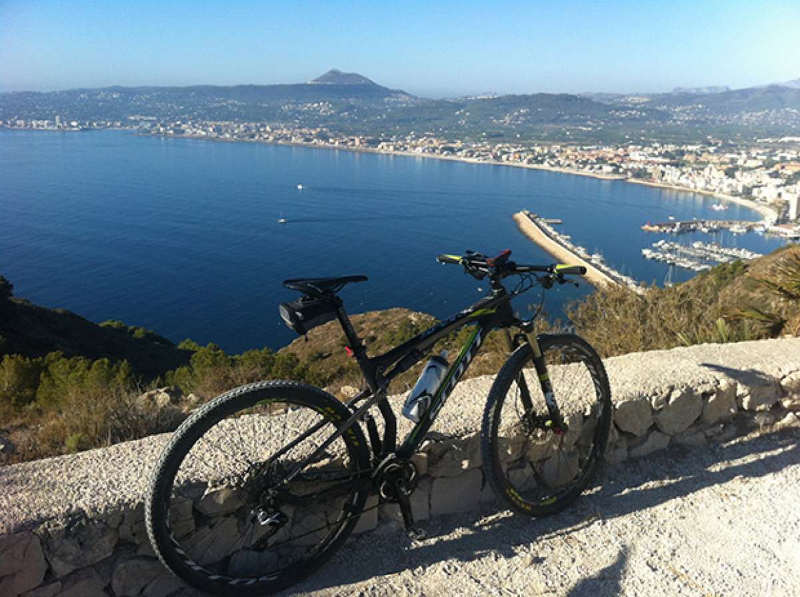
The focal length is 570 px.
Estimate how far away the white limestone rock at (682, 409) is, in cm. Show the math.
Edges: (693, 391), (665, 433)
True size: about 28.1 cm
Apparent size = sqrt((693 - 665)^2 + (433 - 391)^2) = 50 px
Distance from the camera = focal length * true size / apparent size = 570 * 28.1 / 50 = 320.3 cm
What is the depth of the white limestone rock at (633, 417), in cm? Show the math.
Edges: (613, 418), (652, 418)
True size: about 21.3 cm
Apparent size = 652 - 613 = 39 px
Distance from the camera = focal length * true size / apparent size = 570 * 21.3 / 39 = 311.3 cm
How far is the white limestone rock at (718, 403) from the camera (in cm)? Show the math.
Edges: (701, 418), (735, 392)
True size: about 24.6 cm
Apparent size = sqrt((735 - 701)^2 + (418 - 392)^2) = 43 px
Distance from the camera = focal length * true size / apparent size = 570 * 24.6 / 43 = 326.1 cm
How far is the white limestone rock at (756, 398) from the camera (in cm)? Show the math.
Edges: (737, 398), (780, 395)
True size: about 25.1 cm
Apparent size = sqrt((780 - 737)^2 + (398 - 395)^2) = 43 px
Distance from the camera = focal length * true size / apparent size = 570 * 25.1 / 43 = 332.7 cm
